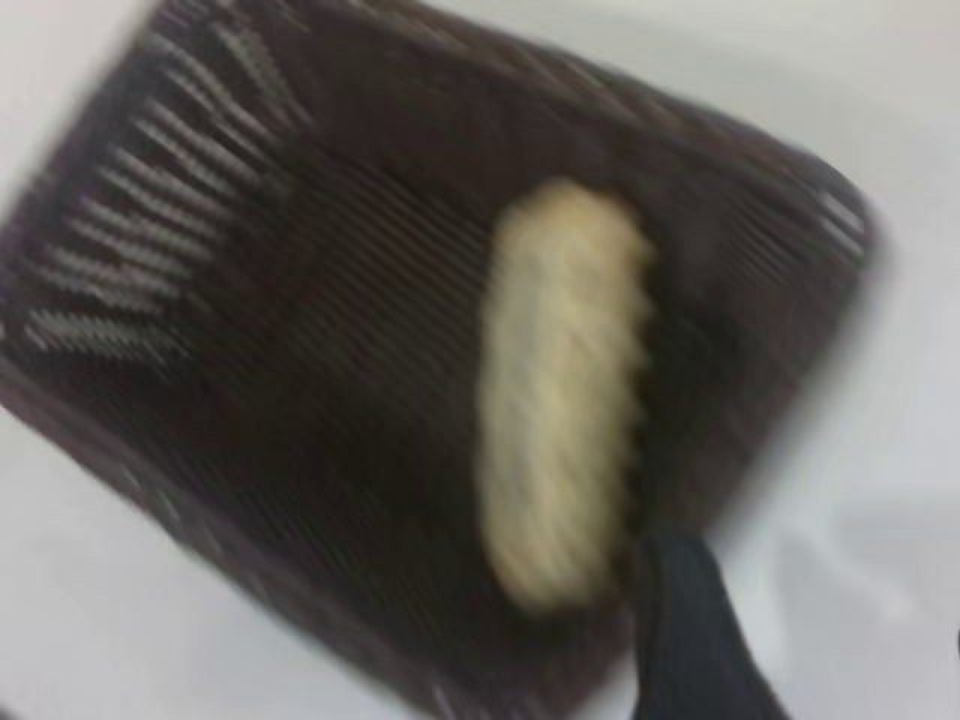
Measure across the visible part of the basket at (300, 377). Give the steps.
Real span ~ 19.3 cm
Edges: (224, 572), (571, 55)
Apparent span = sqrt((571 - 224)**2 + (572 - 55)**2) = 623 px
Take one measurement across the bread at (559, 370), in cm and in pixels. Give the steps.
Real span ~ 15.0 cm
Edges: (539, 612), (576, 184)
Apparent span = sqrt((576 - 539)**2 + (612 - 184)**2) = 430 px
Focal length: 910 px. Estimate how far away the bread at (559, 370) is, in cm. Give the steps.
Distance from the camera = focal length * real span / apparent span = 910 * 15.0 / 430 = 31.7 cm
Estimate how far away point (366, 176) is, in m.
0.41
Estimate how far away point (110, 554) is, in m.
0.44
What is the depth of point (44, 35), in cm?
53.3
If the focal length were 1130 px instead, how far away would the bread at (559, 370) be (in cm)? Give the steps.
Distance from the camera = focal length * real span / apparent span = 1130 * 15.0 / 430 = 39.4 cm
